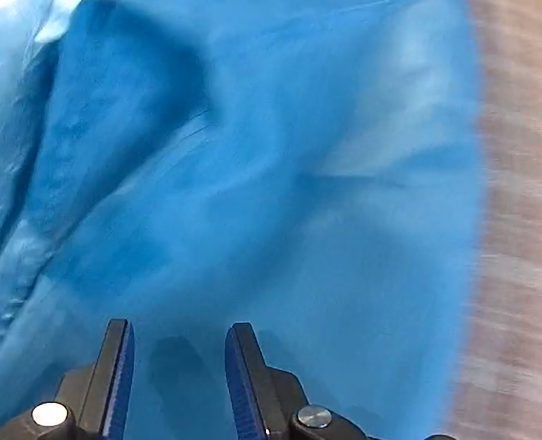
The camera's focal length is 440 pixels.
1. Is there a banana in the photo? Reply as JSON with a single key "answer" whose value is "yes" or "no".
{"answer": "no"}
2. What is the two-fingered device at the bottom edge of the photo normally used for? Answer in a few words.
Gripping and picking up objects
3. How far are the spot at pixel (483, 314) and the point near (204, 149) from each other?
11.4 cm.
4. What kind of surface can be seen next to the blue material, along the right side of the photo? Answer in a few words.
A brown, wood-look surface
5. What's the depth to the spot at pixel (176, 5)?
16.2 cm.
